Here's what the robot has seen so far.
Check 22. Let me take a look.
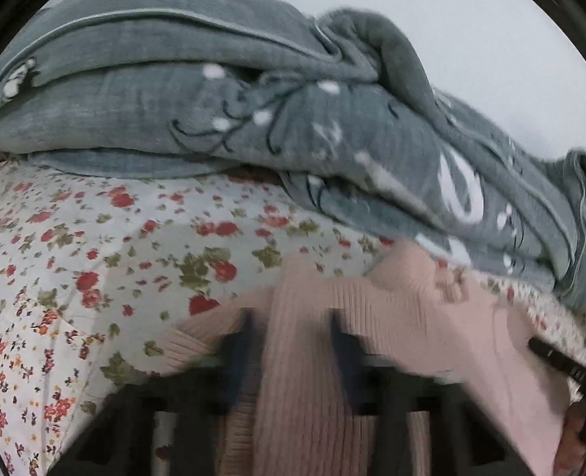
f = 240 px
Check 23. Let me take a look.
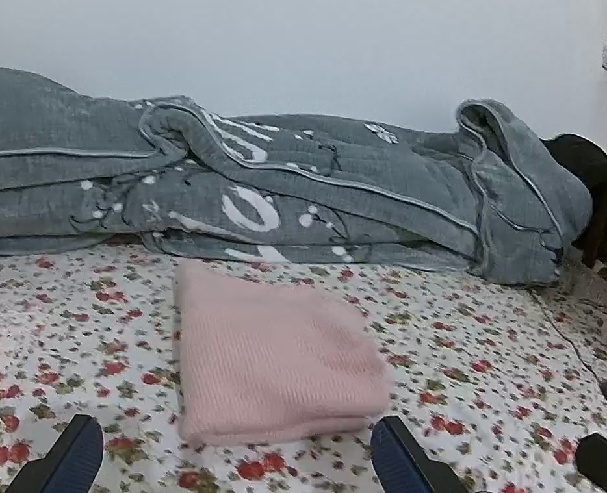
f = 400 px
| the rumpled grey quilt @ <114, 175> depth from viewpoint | 59.0 cm. |
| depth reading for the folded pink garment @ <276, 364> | 35.4 cm. |
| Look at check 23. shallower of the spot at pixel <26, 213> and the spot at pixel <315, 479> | The spot at pixel <315, 479>. |
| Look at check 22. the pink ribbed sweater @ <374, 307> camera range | 15.4 cm. |
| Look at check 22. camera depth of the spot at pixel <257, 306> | 14.3 cm. |
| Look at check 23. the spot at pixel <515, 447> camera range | 34.2 cm. |
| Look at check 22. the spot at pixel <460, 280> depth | 20.9 cm. |
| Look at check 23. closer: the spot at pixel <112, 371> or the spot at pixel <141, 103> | The spot at pixel <112, 371>. |
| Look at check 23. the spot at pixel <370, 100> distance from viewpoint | 95.5 cm. |
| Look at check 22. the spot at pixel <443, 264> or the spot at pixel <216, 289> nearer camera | The spot at pixel <216, 289>. |
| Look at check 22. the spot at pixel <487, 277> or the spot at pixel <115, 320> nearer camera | The spot at pixel <115, 320>. |
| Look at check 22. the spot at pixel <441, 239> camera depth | 24.0 cm. |
